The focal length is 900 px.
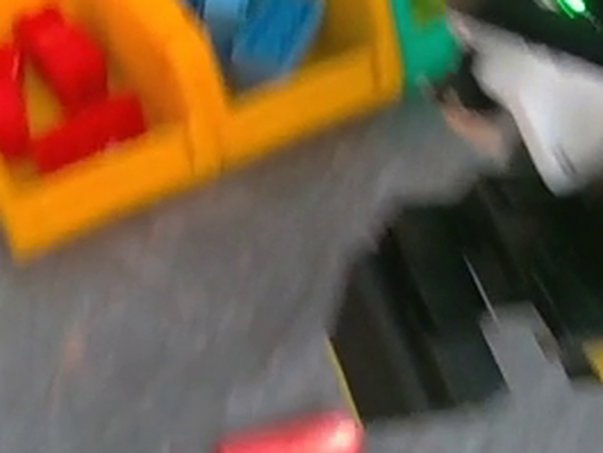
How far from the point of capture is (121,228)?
1.600 feet

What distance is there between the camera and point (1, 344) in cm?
43.7

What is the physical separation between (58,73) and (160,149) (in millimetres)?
89

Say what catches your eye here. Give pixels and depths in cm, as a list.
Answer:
- blue bin [303, 108]: 50.2 cm
- red bin [96, 199]: 45.3 cm

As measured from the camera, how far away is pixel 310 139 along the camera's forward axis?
54.1cm

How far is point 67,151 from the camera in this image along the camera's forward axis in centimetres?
48.0

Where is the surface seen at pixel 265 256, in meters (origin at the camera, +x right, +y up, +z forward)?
(-0.021, -0.017, 0.488)

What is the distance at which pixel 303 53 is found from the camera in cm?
53.0

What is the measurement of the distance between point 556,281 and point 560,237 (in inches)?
0.64

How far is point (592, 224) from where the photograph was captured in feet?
0.87

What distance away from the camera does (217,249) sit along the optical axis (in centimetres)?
48.7

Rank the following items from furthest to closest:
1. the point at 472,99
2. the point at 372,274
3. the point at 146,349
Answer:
the point at 146,349
the point at 472,99
the point at 372,274

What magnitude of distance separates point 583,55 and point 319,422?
0.786ft

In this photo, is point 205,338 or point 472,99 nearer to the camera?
point 472,99

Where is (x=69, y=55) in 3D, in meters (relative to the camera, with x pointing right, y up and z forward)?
(-0.133, 0.097, 0.510)

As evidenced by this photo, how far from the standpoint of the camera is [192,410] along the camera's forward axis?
0.43 m

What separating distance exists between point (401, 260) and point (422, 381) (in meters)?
0.04

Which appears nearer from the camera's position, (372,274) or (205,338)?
(372,274)
